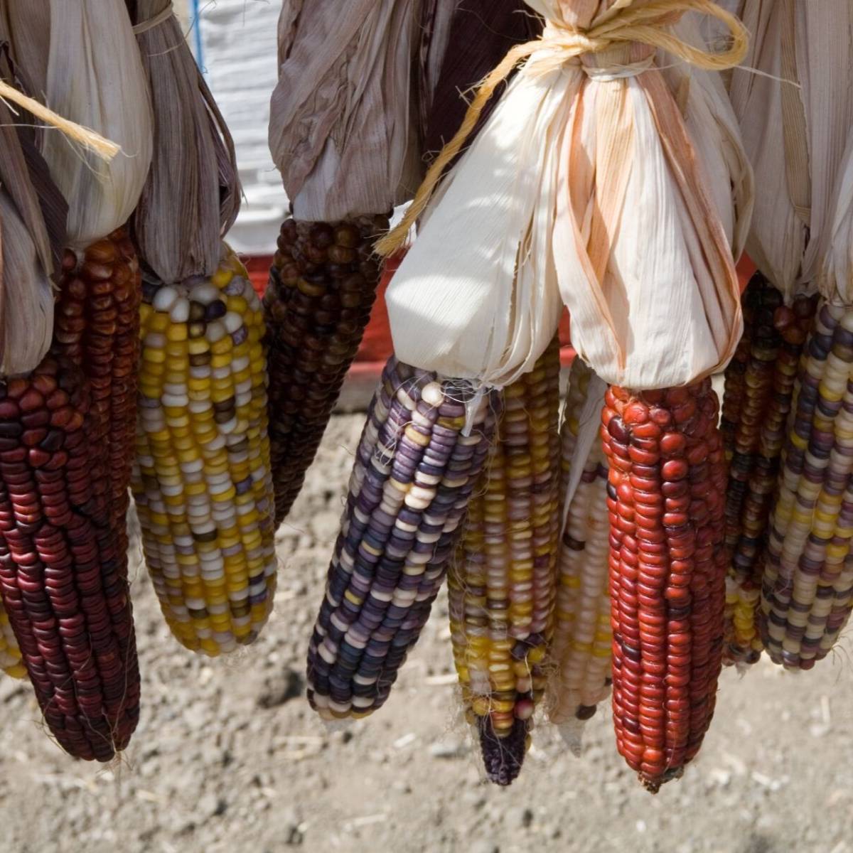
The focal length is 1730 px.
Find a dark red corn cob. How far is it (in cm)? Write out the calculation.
Position in the image: (666, 571)
Opposite edges: (656, 789), (666, 389)
Apparent size = sqrt((666 - 656)^2 + (789 - 389)^2) = 400 px
Real size: about 14.3 cm
Distance = focal length * real size / apparent size = 1730 * 14.3 / 400 = 61.8 cm
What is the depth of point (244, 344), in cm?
65.4
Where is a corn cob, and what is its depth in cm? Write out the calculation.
Position in the image: (510, 571)
Opposite edges: (490, 776), (554, 340)
Apparent size = sqrt((554 - 490)^2 + (776 - 340)^2) = 441 px
Real size: about 17.3 cm
Distance = focal length * real size / apparent size = 1730 * 17.3 / 441 = 67.9 cm
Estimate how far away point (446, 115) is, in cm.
63.8
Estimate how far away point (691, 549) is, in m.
0.613
